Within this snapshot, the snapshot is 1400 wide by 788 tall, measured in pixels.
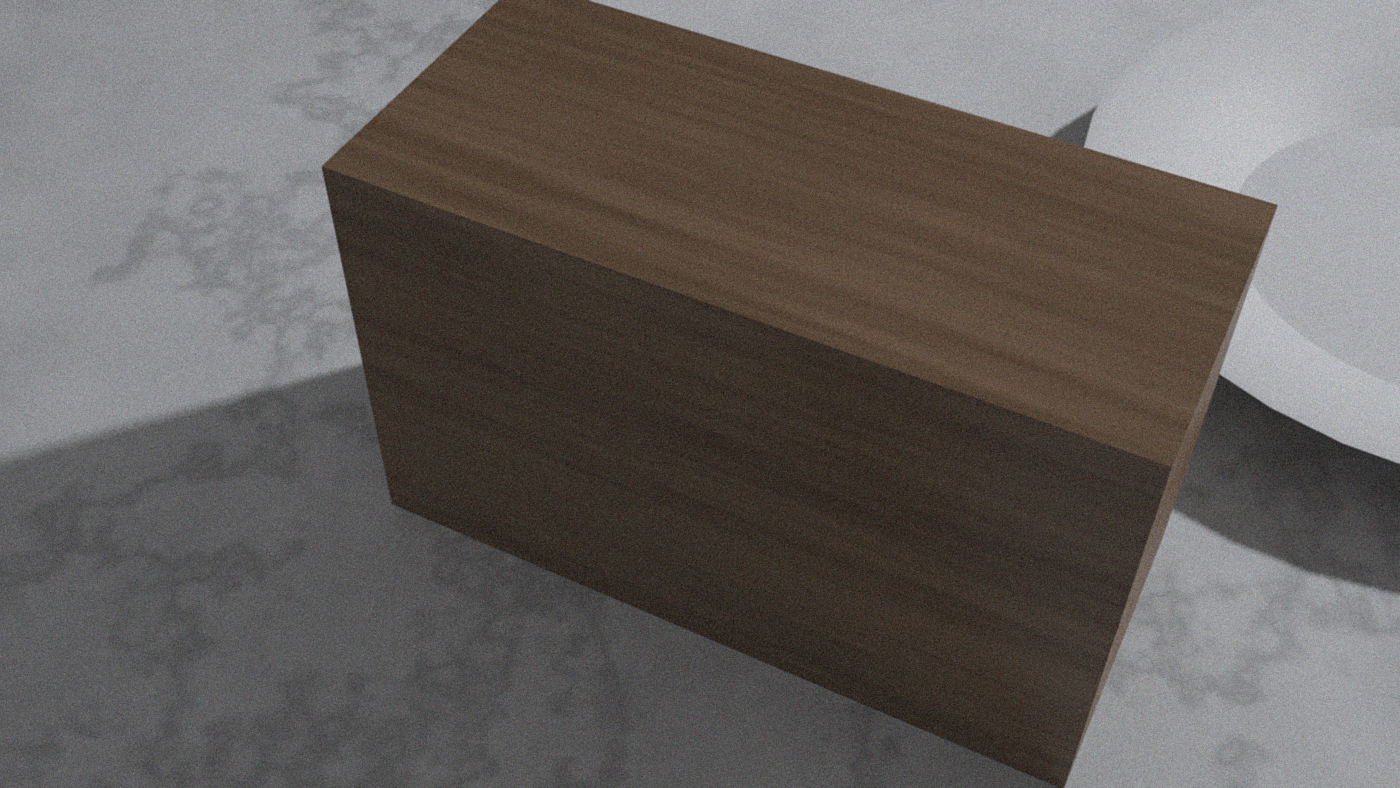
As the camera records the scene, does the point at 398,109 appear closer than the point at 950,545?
No

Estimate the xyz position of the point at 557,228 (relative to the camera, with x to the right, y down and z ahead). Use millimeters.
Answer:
(-22, -25, 246)

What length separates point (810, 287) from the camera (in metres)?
0.238

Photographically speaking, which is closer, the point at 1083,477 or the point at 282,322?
the point at 1083,477

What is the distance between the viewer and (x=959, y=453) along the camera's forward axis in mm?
231

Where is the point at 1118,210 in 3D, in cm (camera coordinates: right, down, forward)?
(6.5, -2.8, 25.0)

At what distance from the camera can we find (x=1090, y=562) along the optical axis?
0.767 ft

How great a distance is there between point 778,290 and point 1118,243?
0.174 ft

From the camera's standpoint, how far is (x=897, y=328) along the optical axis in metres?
0.232

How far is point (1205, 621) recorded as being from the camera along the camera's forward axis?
300 millimetres

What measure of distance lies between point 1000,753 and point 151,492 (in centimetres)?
17.1

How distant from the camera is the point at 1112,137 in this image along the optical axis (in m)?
0.372

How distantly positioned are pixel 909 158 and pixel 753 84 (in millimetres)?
32

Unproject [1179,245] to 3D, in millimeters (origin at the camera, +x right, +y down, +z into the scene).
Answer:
(73, -23, 244)

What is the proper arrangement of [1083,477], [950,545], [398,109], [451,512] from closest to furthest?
[1083,477] → [950,545] → [398,109] → [451,512]

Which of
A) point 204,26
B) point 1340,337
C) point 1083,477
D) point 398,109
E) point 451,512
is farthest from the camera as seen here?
point 204,26

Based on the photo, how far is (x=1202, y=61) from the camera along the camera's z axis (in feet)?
1.298

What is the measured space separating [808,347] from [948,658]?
66 mm

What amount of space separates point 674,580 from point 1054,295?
0.090 m

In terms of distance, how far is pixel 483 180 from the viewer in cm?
25.4

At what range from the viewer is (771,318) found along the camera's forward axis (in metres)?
0.233

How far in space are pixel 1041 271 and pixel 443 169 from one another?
3.72 inches

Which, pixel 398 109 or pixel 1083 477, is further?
pixel 398 109
